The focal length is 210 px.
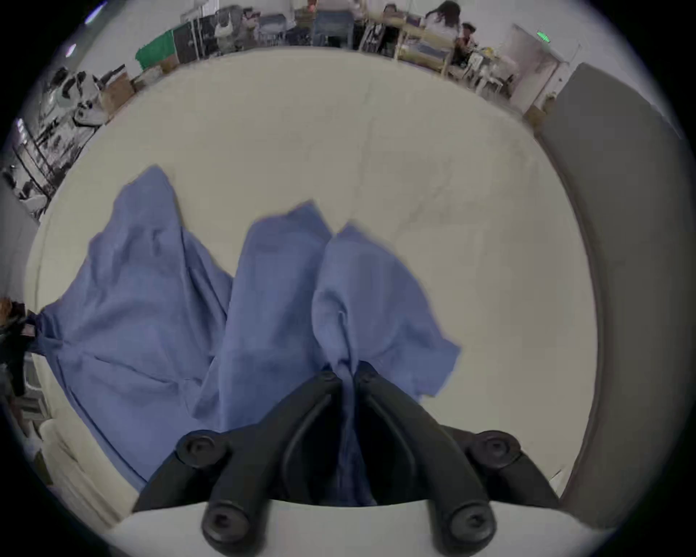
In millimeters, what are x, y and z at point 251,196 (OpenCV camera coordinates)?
(-103, -89, 195)

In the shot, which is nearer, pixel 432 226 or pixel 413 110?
pixel 432 226

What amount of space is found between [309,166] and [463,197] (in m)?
0.197

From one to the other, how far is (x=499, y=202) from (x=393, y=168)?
0.565 ft

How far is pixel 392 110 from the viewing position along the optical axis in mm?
286

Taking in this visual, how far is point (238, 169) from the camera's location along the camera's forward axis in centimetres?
20.4

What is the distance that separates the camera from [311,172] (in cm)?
21.1

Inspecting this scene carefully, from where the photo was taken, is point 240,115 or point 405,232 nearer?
point 405,232

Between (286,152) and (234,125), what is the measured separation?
0.137 meters

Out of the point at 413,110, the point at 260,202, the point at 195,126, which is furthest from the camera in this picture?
the point at 413,110

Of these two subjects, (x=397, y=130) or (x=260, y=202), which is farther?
(x=397, y=130)

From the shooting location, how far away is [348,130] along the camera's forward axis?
9.69 inches

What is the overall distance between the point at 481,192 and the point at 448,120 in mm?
212

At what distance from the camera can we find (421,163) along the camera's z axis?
0.239m

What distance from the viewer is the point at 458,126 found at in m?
0.307

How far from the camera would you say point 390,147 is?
24.2 centimetres

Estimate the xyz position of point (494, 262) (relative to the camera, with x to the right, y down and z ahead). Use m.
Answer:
(0.176, -0.021, 0.207)

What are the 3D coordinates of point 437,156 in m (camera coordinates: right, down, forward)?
(0.132, -0.180, 0.251)

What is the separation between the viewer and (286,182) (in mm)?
203

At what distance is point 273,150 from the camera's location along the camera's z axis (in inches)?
8.62

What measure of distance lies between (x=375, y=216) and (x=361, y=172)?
63 millimetres

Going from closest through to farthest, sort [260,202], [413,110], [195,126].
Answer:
1. [260,202]
2. [195,126]
3. [413,110]

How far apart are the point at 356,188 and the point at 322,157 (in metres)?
0.064
